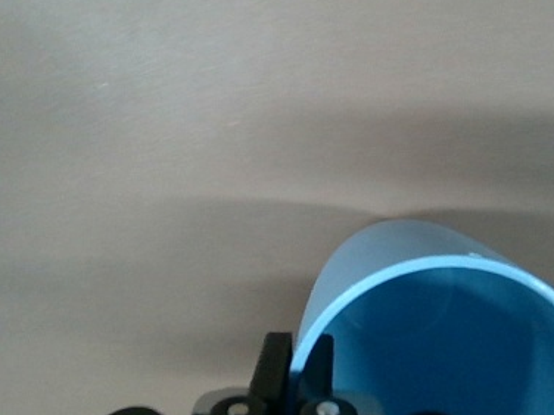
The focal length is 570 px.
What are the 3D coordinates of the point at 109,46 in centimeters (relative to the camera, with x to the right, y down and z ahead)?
(-6.9, -6.7, 23.9)

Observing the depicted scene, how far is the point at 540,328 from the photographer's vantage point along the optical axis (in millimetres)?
168

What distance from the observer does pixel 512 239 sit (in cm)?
23.9

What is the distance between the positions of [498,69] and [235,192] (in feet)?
0.400

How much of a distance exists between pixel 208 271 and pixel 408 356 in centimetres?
9.3

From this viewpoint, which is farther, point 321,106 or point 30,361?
point 30,361

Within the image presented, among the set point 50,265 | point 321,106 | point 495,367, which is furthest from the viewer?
point 50,265

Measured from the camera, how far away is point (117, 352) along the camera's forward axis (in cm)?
26.8

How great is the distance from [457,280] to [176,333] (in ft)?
0.412

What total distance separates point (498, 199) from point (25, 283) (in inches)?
8.26

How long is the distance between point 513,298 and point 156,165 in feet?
0.497

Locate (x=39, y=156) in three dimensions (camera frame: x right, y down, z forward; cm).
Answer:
(-10.1, -2.2, 25.2)

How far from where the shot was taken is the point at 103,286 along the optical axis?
26.2 cm

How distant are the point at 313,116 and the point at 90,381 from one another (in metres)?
0.157

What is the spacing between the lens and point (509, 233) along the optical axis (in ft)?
0.784

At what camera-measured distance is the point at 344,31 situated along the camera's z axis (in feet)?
0.749

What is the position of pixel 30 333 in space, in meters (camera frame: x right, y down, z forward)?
(-0.109, 0.056, 0.270)

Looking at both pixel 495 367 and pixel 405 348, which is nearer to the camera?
pixel 495 367

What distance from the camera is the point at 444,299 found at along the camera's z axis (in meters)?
0.239

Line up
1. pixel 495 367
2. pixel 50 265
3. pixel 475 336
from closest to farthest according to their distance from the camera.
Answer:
pixel 495 367
pixel 475 336
pixel 50 265

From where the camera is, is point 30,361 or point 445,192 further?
point 30,361

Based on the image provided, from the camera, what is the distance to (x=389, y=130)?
0.771 ft

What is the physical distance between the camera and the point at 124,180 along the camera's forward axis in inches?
9.87
